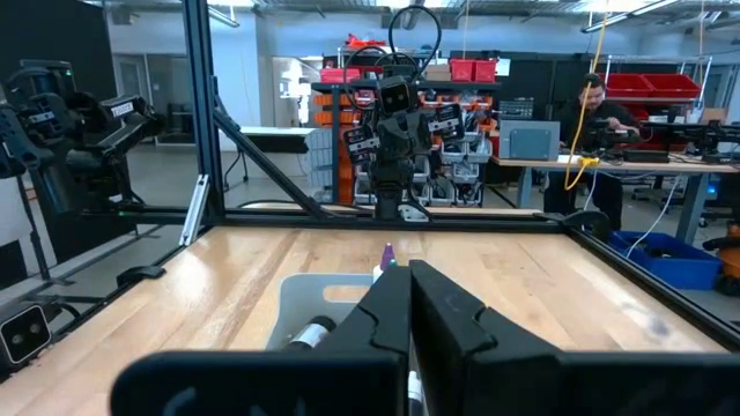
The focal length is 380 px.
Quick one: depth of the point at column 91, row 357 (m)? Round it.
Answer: 0.4
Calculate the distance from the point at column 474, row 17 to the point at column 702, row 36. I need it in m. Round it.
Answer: 2.7
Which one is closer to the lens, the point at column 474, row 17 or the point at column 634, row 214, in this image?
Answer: point at column 634, row 214
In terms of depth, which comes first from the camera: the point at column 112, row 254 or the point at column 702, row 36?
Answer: point at column 112, row 254
